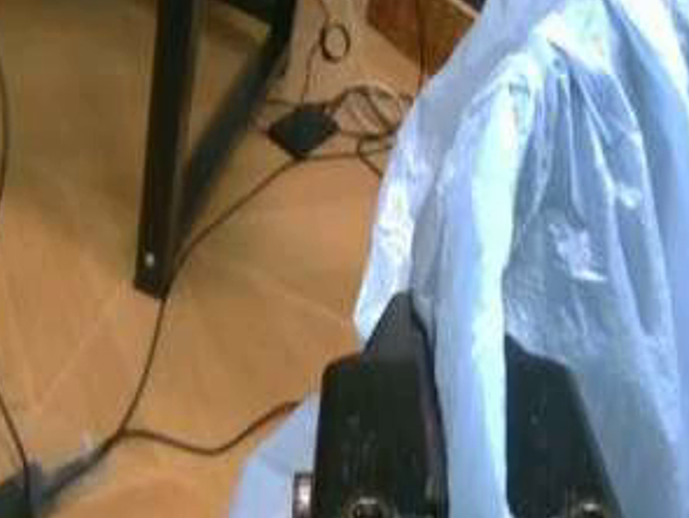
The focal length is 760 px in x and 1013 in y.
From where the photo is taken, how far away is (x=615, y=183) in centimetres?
14.6

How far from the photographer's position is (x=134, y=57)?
173.0 cm

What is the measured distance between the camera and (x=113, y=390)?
3.751 feet

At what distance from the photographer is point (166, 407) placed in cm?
114.7

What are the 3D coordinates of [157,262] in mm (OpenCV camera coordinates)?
(-299, 7, 1241)

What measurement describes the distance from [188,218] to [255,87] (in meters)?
0.38

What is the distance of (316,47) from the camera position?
1.98 meters

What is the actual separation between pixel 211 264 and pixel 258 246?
0.342 feet

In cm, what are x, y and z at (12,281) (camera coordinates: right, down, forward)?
(-52.8, 2.9, 123.2)

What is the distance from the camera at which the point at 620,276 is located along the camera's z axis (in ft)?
0.49

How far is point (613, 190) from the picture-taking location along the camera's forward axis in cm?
14.6

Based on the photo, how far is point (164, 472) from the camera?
3.524 feet

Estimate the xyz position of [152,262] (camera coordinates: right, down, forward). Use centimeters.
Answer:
(-30.6, 0.7, 124.1)

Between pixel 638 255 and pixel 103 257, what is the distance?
4.119 ft

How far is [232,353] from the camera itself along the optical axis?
4.097 ft

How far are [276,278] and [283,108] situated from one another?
0.46m
